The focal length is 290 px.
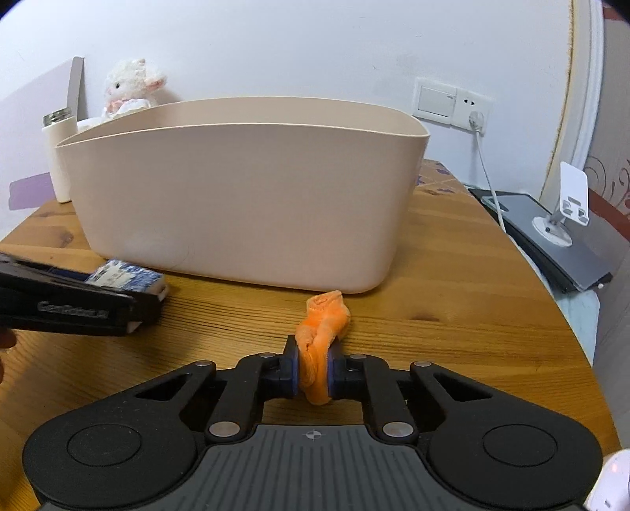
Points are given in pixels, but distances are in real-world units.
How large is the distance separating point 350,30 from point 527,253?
0.533 meters

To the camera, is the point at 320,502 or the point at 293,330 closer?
the point at 320,502

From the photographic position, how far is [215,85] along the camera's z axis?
19.61 inches

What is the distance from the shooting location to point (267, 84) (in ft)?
1.639

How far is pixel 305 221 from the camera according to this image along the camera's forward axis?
0.536 ft

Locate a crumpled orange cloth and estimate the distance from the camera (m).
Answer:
(320, 334), 0.130 m

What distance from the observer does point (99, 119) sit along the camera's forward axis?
366 mm

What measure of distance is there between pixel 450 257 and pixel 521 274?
8.8cm

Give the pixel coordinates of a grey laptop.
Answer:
[569, 261]

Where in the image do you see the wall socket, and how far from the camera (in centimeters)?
(477, 118), 49.0 centimeters

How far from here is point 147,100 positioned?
1.428ft

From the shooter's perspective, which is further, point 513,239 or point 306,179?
point 513,239

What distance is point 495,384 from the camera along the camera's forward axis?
0.512ft

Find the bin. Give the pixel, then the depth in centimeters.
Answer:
(244,197), 15.4 centimeters

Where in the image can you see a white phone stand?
(566, 208)

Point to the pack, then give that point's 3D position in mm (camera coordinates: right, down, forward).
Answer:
[125, 275], at (-135, 0, 180)

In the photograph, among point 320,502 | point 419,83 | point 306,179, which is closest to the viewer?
point 320,502

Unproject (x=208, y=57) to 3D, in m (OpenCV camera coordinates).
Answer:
(-0.221, -0.454, 0.457)

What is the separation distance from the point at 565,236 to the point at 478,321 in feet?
1.478

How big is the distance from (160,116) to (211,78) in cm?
29.1

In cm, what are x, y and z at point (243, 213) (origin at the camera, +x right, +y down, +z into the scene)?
(-4.0, -3.5, 16.1)

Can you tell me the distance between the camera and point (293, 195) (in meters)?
0.152

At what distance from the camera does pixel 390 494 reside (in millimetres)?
38
